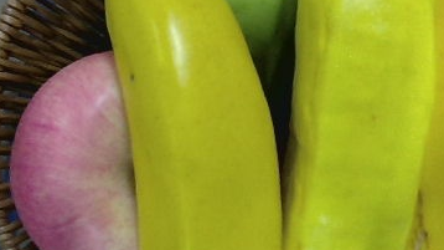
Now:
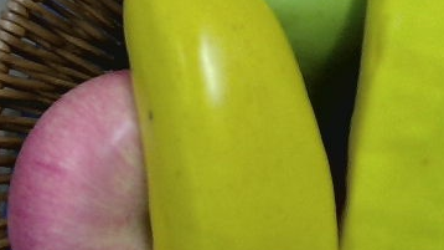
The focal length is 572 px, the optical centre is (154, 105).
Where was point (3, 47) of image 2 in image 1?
[4, 37]
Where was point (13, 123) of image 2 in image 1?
[12, 102]
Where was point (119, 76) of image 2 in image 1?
[101, 55]
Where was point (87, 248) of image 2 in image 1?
[77, 190]
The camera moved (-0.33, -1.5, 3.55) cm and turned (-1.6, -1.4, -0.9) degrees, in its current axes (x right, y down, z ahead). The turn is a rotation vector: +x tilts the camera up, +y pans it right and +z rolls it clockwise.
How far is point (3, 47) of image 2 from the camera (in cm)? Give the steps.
Match in image 1: (4, 37)
Lens distortion: small
Corrected for the turn = (4, 37) rotated by (1.6, 1.4, 0.9) degrees = (20, 19)
Parallax in y = 19 − 47 = -28 px
Pixels from centre = 19 − 105 = -86 px
Depth = (focal length × move down − pixels from centre × move ahead) ÷ parallax = (572 × (-1.5) − (-86) × 3.55) ÷ (-28) = (-858 − (-305.3)) ÷ (-28) = -552.7 ÷ (-28) = 19.7 cm
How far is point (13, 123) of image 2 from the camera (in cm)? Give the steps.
Match in image 1: (12, 102)
Lens distortion: small
Corrected for the turn = (12, 102) rotated by (1.6, 1.4, 0.9) degrees = (27, 84)
Parallax in y = 84 − 123 = -39 px
Pixels from centre = 84 − 105 = -21 px
Depth = (focal length × move down − pixels from centre × move ahead) ÷ parallax = (572 × (-1.5) − (-21) × 3.55) ÷ (-39) = (-858 − (-74.55)) ÷ (-39) = -783.45 ÷ (-39) = 20.1 cm
